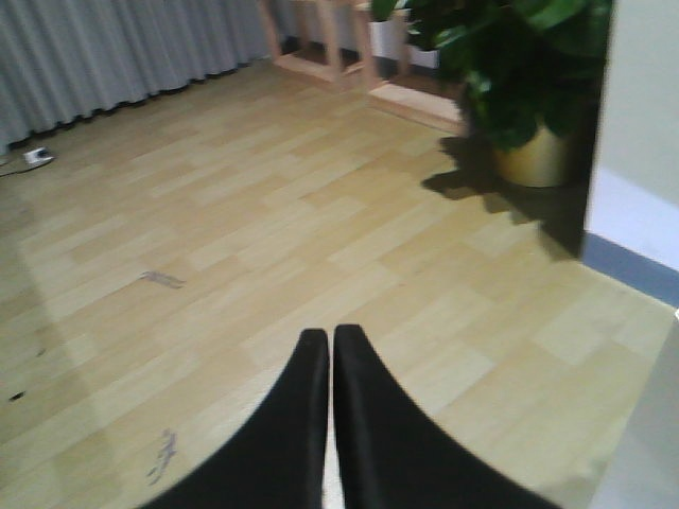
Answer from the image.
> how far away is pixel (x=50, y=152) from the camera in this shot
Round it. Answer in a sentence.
From where the picture was taken, pixel (x=50, y=152) is about 2.8m away.
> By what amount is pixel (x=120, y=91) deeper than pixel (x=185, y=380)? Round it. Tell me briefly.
The depth of pixel (x=120, y=91) exceeds that of pixel (x=185, y=380) by 1.8m.
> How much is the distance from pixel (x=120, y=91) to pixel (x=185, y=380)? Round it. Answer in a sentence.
A straight line from pixel (x=120, y=91) to pixel (x=185, y=380) would be 2.3m long.
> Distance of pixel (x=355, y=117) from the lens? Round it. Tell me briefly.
The distance between the lens and pixel (x=355, y=117) is 2.6m.
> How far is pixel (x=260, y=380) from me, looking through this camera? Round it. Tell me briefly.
By my estimate, pixel (x=260, y=380) is 1.3m from the camera.
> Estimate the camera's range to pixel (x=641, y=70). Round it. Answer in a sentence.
From where the picture was taken, pixel (x=641, y=70) is about 1.1m away.
